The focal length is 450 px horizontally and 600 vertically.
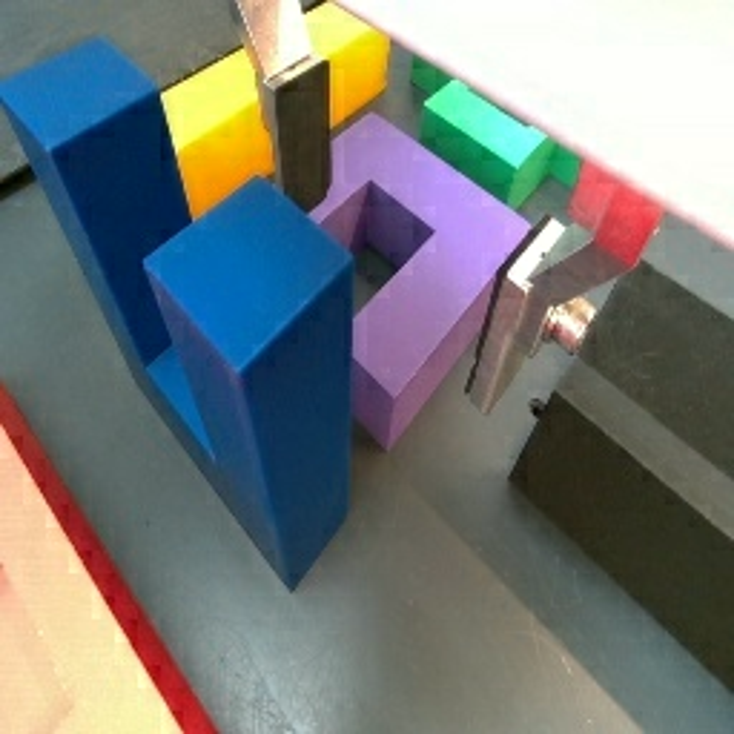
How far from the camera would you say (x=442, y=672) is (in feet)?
0.486

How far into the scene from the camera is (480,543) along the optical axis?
16.9cm

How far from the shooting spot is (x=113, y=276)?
0.430ft

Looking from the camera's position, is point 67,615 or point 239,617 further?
point 239,617

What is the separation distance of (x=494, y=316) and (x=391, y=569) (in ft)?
0.266

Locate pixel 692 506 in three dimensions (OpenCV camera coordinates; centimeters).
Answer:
(9.4, 2.9, 12.5)

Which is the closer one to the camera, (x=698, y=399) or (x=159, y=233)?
(x=159, y=233)

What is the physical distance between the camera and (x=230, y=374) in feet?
0.264

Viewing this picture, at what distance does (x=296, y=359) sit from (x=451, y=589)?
0.103 m

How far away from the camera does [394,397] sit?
16.0 cm

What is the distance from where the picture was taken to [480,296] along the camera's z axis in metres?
0.190

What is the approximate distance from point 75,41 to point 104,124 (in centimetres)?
20.2

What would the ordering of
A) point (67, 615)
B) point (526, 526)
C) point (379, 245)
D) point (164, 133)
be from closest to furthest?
1. point (67, 615)
2. point (164, 133)
3. point (526, 526)
4. point (379, 245)

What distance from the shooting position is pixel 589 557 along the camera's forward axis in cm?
16.7

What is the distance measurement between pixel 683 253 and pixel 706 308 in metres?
0.086

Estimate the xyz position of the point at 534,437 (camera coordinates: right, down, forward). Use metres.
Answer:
(0.062, 0.018, 0.158)

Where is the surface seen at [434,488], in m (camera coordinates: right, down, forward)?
(0.030, 0.035, 0.178)

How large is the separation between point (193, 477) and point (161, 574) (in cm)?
2.9

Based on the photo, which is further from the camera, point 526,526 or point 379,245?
point 379,245

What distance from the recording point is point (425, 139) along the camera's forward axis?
258 millimetres

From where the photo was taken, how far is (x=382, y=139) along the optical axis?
0.230 metres

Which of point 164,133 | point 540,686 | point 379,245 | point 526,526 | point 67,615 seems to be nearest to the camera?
point 67,615

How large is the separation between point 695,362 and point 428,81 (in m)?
0.211
